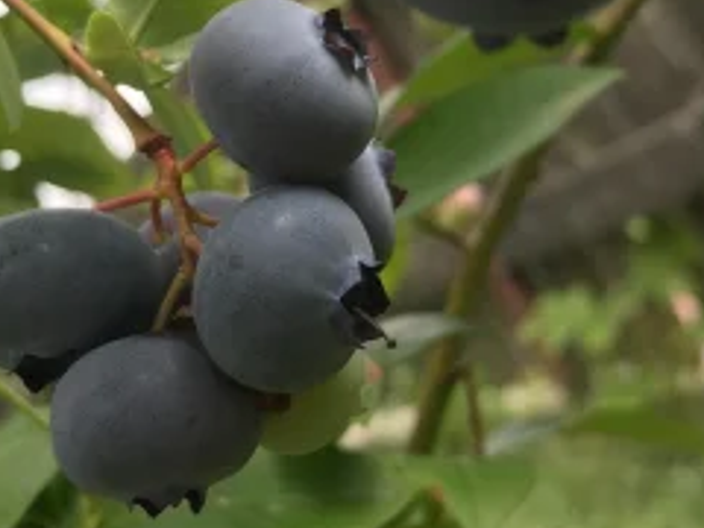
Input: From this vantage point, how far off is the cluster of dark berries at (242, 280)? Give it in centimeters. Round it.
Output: 15 centimeters
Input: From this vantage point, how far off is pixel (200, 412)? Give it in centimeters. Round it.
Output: 16 centimeters
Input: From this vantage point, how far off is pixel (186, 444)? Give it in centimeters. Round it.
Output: 16 centimeters
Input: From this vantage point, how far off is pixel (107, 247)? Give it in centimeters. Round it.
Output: 16 centimeters
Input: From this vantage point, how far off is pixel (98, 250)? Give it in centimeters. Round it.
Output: 16 centimeters
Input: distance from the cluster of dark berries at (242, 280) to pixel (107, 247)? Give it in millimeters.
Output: 17 millimeters
